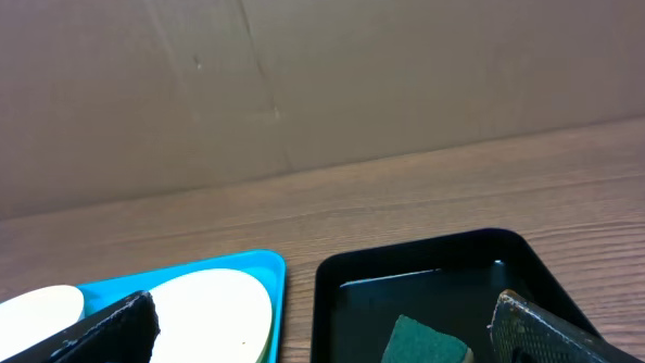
- camera to the spot at pixel (432, 78) distance pls
[A] 9.8in
[B] 21.5in
- B
- What is the depth value of the spot at pixel (454, 22)?
[A] 32.5in
[B] 19.9in
- B
- Camera-to-spot at pixel (387, 146) range?
[A] 43.0in
[B] 13.4in
[C] 77.0in
[D] 24.1in
- D
- The spot at pixel (141, 346) vs the spot at pixel (169, 171): is the first one farther from the camera?
[A] Yes
[B] No
- B
- Tell me if the spot at pixel (306, 153) is beyond 10in from the camera.
[A] Yes
[B] No
- A
- Next, the distance between the spot at pixel (169, 171) and the spot at pixel (533, 236).
[A] 24.2in
[B] 46.2in
- A
- Estimate depth: the spot at pixel (533, 236).
[A] 14.3in
[B] 8.5in
[C] 23.8in
- A
